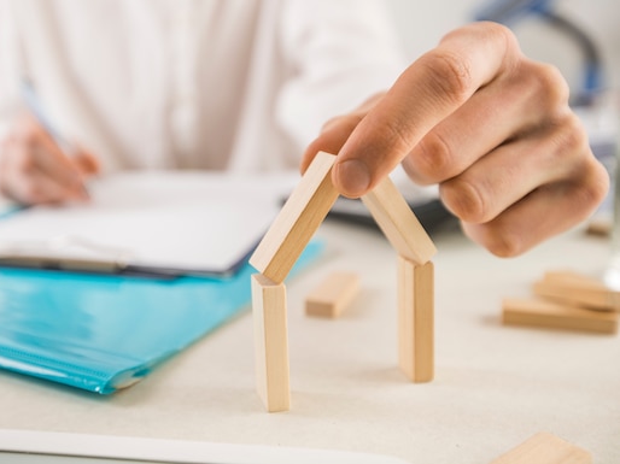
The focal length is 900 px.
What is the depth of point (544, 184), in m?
0.549
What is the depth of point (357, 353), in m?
0.534
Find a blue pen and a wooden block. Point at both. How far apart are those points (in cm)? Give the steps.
Blue pen: pixel (45, 121), depth: about 84.6 cm
Wooden block: pixel (270, 342), depth: about 48.3 cm
Difference in the image plane: about 25.3 cm
Depth difference = 84.6 - 48.3 = 36.3 cm
Total distance = sqrt(difference in the image plane^2 + depth difference^2) = sqrt(25.3^2 + 36.3^2) = 44.2 cm
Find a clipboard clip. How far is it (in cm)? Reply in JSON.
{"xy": [66, 252], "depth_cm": 66.5}
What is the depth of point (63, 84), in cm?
114.6
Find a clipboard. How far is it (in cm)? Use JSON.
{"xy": [134, 225], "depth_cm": 73.9}
